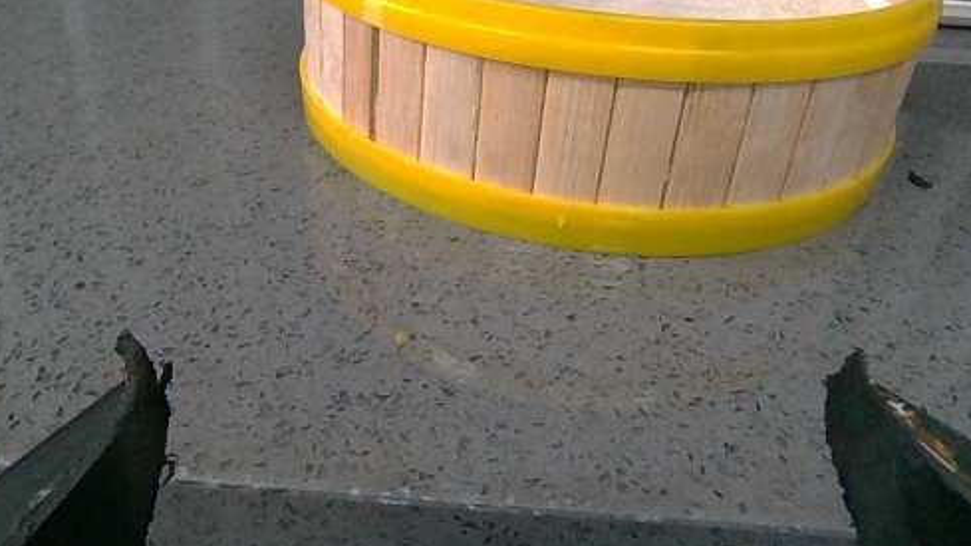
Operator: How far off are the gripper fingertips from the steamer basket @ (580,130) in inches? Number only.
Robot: 4.8
